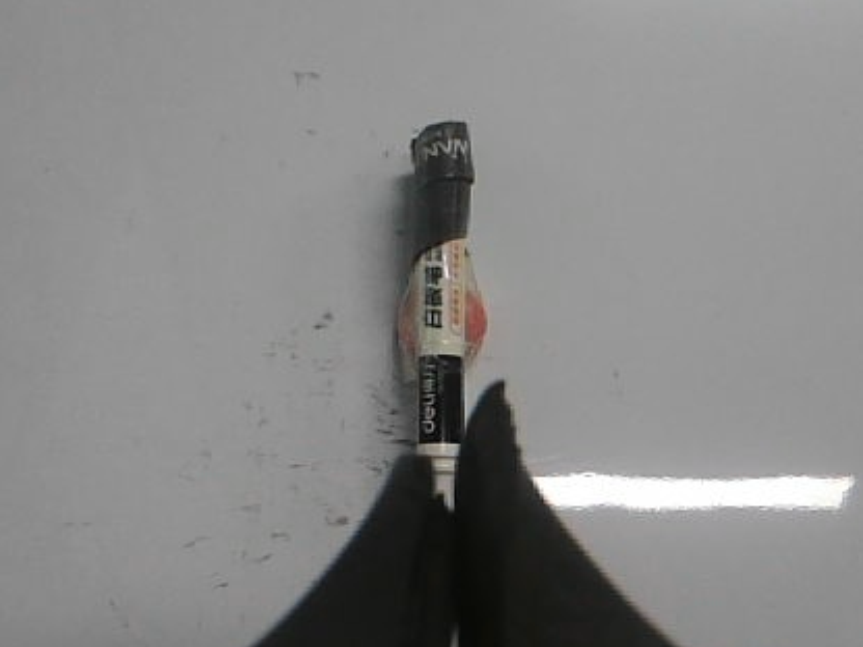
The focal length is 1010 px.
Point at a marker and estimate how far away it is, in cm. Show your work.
Location: (444, 320)
Edge pixels: (401, 313), (484, 313)
Apparent size = 484 - 401 = 83 px
Physical size ~ 2.8 cm
Distance = focal length * physical size / apparent size = 1010 * 2.8 / 83 = 34.1 cm
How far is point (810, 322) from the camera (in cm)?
35.6
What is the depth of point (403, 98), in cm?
37.2
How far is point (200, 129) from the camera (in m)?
0.366
